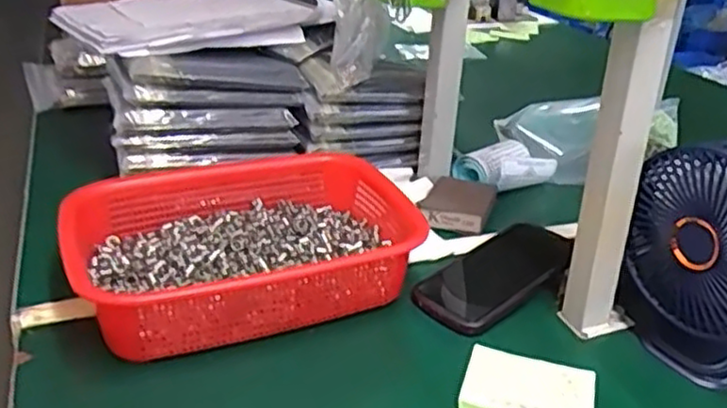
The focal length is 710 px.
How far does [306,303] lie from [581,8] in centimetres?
31.2

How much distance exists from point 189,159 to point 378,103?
22.2 centimetres

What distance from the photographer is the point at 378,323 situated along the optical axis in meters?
0.617

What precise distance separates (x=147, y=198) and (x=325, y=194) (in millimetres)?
176

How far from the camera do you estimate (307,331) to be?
1.977ft

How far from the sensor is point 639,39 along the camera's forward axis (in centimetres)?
49.4

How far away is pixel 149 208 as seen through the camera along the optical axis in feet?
2.303

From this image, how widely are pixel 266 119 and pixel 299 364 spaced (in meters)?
0.324

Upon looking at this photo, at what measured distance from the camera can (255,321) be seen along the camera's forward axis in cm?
57.5

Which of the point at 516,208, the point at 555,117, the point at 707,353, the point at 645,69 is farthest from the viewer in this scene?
the point at 555,117

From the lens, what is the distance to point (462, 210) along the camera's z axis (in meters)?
0.788

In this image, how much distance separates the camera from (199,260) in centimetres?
60.7

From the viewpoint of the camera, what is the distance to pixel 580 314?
2.003 feet

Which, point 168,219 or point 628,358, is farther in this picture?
point 168,219

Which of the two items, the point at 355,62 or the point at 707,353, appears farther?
the point at 355,62

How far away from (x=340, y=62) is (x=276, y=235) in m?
0.258

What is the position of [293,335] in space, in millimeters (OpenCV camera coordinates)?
(-57, 108, 601)

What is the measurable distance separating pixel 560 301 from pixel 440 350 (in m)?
0.142

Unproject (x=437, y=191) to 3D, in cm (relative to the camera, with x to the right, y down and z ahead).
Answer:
(8.7, -1.5, 82.4)

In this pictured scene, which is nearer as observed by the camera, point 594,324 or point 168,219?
point 594,324

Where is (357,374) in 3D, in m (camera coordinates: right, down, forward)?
(-0.004, 0.131, 0.556)

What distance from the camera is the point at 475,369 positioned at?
1.802 ft

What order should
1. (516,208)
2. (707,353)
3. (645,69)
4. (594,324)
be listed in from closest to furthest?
(645,69)
(707,353)
(594,324)
(516,208)
